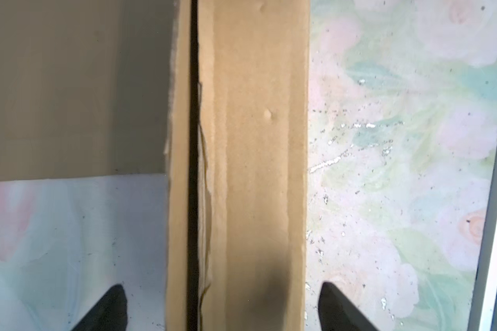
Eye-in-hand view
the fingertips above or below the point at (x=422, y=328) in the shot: above
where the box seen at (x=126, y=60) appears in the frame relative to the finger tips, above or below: above
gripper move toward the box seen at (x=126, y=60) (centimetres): left: 10 / up: 3 / forward: 25
